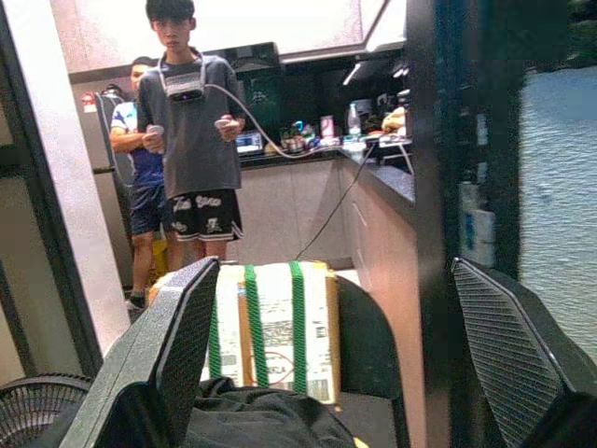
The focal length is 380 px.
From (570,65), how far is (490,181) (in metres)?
0.073

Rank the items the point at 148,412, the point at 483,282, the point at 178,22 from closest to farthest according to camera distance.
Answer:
the point at 148,412 < the point at 483,282 < the point at 178,22

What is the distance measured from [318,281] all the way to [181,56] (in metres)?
1.244

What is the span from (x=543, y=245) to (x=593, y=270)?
3.8cm

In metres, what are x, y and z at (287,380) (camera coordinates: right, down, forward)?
(-0.012, 0.193, 0.450)

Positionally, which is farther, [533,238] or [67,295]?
[67,295]

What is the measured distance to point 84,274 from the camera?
3.762 feet

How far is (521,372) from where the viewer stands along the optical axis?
78 mm

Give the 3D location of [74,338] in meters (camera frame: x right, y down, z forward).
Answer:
(-0.657, 0.353, 1.113)

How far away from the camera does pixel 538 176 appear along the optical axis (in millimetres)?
223

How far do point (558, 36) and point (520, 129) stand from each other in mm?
49

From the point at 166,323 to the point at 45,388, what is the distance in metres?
0.733

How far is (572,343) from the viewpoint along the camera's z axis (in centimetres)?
7.4

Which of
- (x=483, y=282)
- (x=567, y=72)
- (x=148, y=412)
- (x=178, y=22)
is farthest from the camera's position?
(x=178, y=22)

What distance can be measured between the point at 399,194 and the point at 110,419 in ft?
2.062

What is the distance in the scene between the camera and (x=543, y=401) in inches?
2.79

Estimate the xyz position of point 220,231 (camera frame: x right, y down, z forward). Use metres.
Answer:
(-0.297, 0.053, 1.466)

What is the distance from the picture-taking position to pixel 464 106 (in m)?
0.243

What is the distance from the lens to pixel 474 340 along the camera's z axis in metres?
0.099

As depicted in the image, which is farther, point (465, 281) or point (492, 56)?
point (492, 56)

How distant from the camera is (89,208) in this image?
1.196 m

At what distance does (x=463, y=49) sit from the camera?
233 mm
